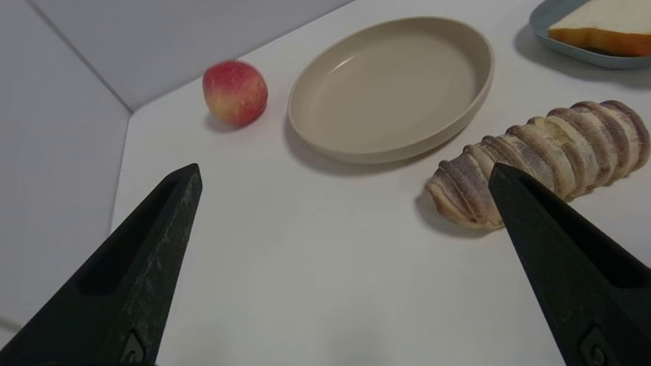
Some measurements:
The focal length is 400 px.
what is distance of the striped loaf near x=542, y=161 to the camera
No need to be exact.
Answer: 271 mm, roughly.
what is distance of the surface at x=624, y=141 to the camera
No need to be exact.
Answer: 263 mm, roughly.
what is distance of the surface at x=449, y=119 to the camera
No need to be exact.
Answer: 368 mm, roughly.
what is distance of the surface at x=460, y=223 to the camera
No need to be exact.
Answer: 289 mm, roughly.
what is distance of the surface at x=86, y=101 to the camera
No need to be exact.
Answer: 523 mm, roughly.
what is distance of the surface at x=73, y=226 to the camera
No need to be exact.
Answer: 409 mm, roughly.
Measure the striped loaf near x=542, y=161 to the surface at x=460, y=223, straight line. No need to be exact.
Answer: approx 69 mm
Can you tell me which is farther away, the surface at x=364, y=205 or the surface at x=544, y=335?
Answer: The surface at x=364, y=205 is the farther one.
